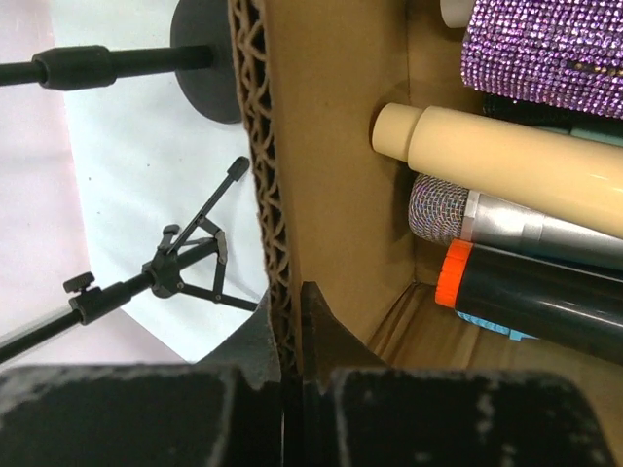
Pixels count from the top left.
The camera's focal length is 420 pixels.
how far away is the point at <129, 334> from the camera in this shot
0.681 metres
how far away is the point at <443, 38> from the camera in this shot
0.201 metres
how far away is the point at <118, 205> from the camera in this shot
0.537 metres
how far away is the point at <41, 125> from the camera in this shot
0.530 metres
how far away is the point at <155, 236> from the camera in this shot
0.512 metres
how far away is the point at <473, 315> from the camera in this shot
0.203 metres
